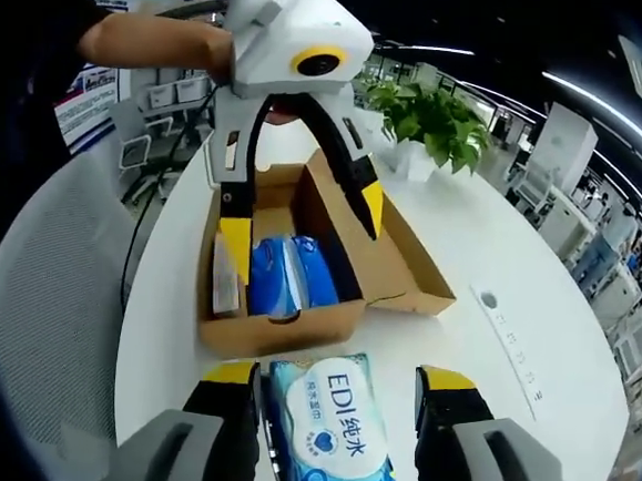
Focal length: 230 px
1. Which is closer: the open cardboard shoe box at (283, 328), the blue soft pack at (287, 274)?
the open cardboard shoe box
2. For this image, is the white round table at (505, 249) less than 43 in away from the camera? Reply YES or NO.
YES
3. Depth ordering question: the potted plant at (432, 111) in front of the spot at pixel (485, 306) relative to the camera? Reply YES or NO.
NO
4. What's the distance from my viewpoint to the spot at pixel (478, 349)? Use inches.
10.4 in
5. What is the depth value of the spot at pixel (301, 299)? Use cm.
23.4 cm
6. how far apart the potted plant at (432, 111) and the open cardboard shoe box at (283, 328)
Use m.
0.600 m
